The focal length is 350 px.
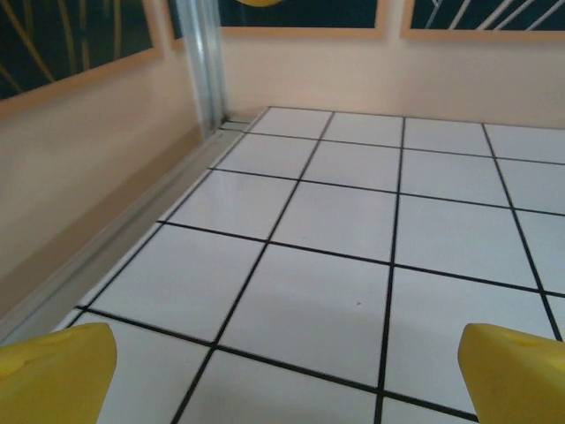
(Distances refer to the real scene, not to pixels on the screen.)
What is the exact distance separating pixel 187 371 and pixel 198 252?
10.2 cm

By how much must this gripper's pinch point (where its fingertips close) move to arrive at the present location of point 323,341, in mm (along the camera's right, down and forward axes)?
(25, 44, 120)

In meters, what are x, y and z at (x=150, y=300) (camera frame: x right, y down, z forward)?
(-0.092, 0.061, 0.244)

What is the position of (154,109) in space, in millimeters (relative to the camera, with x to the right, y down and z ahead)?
(-159, -132, 439)

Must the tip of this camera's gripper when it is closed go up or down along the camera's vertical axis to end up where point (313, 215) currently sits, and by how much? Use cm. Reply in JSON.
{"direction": "up", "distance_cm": 3.3}

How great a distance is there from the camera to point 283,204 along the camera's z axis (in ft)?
1.092

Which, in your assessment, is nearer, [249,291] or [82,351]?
[82,351]

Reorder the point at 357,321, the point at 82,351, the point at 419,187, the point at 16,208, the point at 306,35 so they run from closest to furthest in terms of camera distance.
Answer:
the point at 82,351, the point at 357,321, the point at 16,208, the point at 419,187, the point at 306,35

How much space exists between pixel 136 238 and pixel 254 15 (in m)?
0.350

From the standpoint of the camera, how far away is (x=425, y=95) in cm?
46.7

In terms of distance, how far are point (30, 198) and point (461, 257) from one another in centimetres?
35.8

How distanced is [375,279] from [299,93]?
1.153ft

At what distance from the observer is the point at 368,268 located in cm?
26.2

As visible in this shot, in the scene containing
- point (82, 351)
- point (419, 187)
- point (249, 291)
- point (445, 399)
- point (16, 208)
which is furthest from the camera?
point (419, 187)

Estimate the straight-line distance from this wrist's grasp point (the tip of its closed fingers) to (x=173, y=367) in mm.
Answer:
139

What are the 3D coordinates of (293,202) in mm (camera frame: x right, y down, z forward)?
(12, -11, 334)

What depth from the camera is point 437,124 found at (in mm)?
467

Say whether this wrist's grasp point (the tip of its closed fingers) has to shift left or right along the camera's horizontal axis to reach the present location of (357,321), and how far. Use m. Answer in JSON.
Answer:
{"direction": "right", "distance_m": 0.048}

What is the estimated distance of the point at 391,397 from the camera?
185 millimetres

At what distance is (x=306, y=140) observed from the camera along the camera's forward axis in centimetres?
44.4

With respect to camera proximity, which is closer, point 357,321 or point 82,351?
point 82,351

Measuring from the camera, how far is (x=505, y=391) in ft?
0.248

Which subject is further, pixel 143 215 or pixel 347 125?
pixel 347 125

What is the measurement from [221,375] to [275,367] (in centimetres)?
3.2

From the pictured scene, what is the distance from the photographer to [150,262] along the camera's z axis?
27.6cm

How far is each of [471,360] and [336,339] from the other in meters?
0.134

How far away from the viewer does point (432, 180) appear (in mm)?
356
